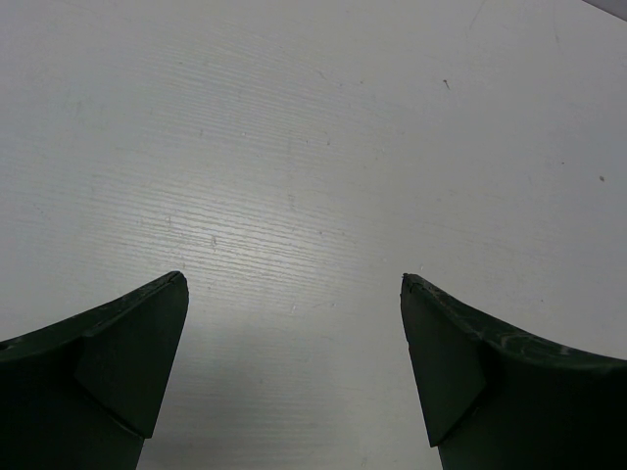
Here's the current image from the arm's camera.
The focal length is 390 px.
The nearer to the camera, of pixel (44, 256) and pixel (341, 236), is pixel (44, 256).
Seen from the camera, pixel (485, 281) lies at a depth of 13.1 inches.
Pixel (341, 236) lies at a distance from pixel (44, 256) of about 7.8 inches.
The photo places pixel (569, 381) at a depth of 2.1 inches.
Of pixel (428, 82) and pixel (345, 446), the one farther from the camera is pixel (428, 82).
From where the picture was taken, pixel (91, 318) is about 3.7 inches away.
